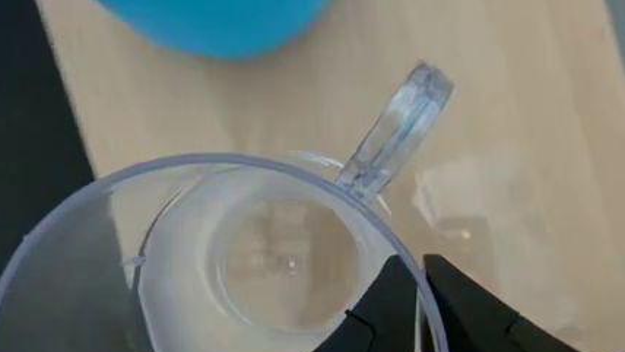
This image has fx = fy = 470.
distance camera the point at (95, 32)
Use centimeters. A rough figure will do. 18 cm
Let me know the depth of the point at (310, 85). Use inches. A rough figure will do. 7 in
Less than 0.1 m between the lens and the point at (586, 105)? No
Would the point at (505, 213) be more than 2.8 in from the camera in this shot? Yes
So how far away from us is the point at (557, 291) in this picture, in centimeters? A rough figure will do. 17 cm
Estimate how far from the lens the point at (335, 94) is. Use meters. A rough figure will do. 0.18 m
